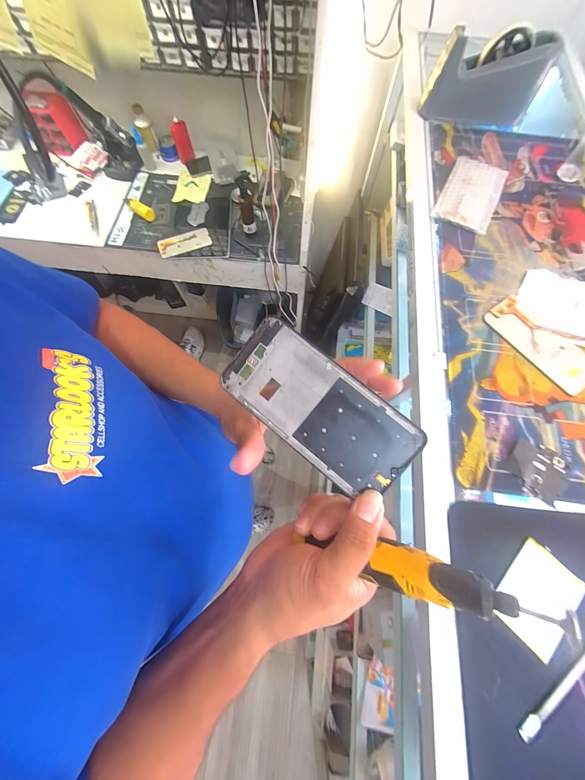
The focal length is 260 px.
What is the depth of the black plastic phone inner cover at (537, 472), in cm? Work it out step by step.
Edges: (508, 457), (567, 486)
Real span across the line of sight ≈ 8.0 cm
Span in pixels = √((567 − 508)² + (486 − 457)²) = 66 px
Distance = focal length × real span / span in pixels = 260 × 8.0 / 66 = 31.5 cm
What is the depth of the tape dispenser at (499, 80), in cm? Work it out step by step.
Edges: (419, 114), (560, 38)
Real span across the line of sight ≈ 30.0 cm
Span in pixels = √((560 − 419)² + (114 − 38)²) = 160 px
Distance = focal length × real span / span in pixels = 260 × 30.0 / 160 = 48.8 cm
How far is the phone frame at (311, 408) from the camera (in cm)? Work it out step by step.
Edges: (243, 347), (400, 476)
Real span across the line of sight ≈ 16.0 cm
Span in pixels = √((400 − 243)² + (476 − 347)²) = 203 px
Distance = focal length × real span / span in pixels = 260 × 16.0 / 203 = 20.5 cm
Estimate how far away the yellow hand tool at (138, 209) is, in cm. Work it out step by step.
Edges: (125, 200), (155, 218)
Real span across the line of sight ≈ 11.0 cm
Span in pixels = √((155 − 125)² + (218 − 200)²) = 35 px
Distance = focal length × real span / span in pixels = 260 × 11.0 / 35 = 81.7 cm
